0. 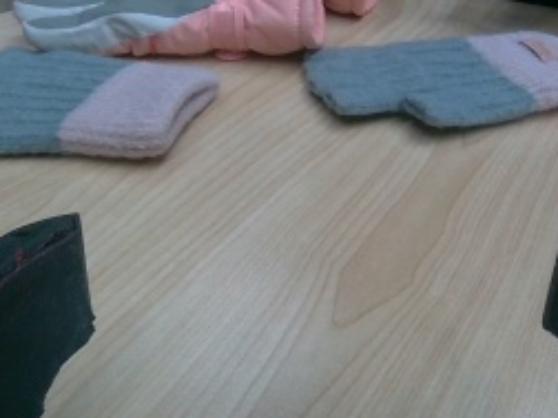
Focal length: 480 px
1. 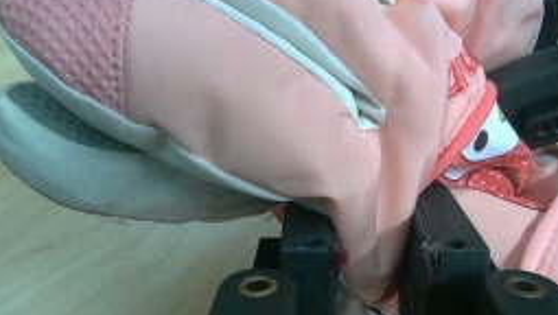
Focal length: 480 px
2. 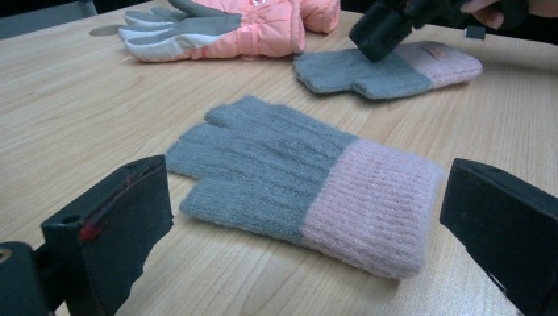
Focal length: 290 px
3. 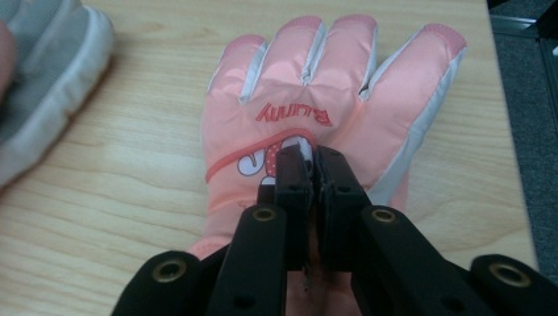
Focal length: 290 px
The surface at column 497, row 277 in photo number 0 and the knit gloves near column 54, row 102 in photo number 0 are 21.6 centimetres apart.
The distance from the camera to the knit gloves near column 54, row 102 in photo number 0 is 23.9 centimetres.
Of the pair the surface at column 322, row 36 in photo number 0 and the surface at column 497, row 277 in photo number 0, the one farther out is the surface at column 322, row 36 in photo number 0.
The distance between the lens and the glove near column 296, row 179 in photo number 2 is 15.8 centimetres.
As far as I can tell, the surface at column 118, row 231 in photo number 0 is 18.6 centimetres from the camera.
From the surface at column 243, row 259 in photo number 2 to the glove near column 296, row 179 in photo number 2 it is 5.0 centimetres.
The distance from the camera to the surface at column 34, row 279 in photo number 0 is 7.1 centimetres.
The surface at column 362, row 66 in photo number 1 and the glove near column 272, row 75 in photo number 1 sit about 1.5 centimetres from each other.
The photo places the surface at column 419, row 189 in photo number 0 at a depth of 20.8 centimetres.
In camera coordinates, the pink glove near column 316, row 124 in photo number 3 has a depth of 12.0 centimetres.
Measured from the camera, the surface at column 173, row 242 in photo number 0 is 18.1 centimetres away.
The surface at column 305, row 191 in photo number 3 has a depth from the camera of 7.8 centimetres.
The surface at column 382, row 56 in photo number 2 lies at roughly 25.3 centimetres from the camera.
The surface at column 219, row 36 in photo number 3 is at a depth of 19.4 centimetres.
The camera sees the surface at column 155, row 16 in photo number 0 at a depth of 29.0 centimetres.
